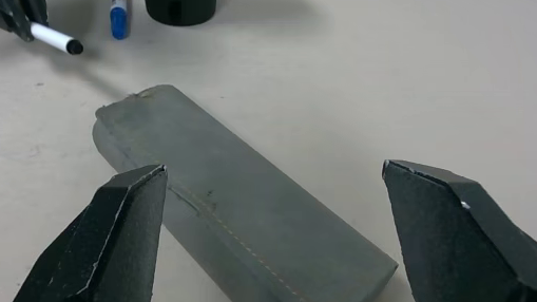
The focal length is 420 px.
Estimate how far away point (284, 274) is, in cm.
15.3
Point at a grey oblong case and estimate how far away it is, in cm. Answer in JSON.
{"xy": [244, 219], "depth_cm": 17.0}
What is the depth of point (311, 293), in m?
0.148
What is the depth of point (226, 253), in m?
0.160
